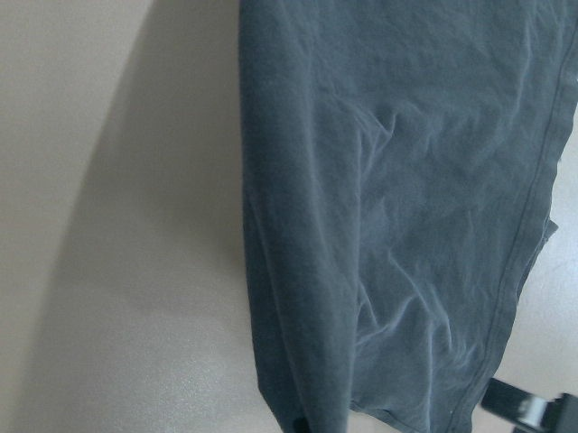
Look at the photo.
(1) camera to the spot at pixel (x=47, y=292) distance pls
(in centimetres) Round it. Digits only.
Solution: 19
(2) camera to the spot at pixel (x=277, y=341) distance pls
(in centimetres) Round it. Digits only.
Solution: 18
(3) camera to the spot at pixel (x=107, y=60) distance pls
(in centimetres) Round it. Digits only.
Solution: 20
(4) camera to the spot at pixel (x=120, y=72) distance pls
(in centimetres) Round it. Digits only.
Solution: 20
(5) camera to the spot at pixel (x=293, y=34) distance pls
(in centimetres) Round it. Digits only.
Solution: 24
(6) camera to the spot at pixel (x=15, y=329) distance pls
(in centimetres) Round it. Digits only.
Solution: 19
